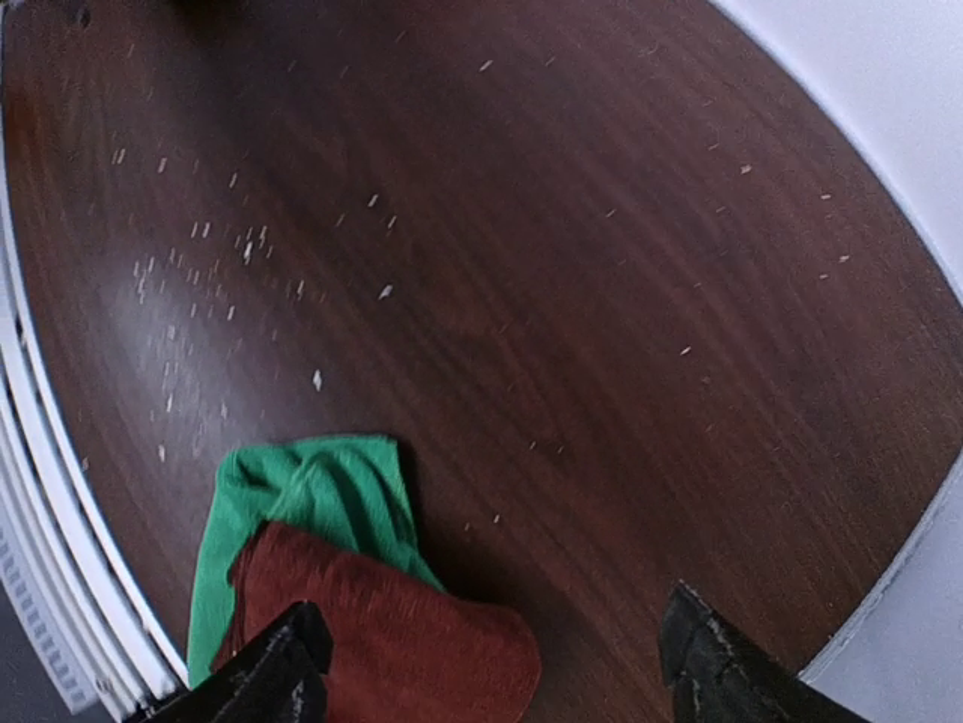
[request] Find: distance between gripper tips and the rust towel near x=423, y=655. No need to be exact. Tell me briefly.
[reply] The distance separating the rust towel near x=423, y=655 from the fingertips is 13cm.
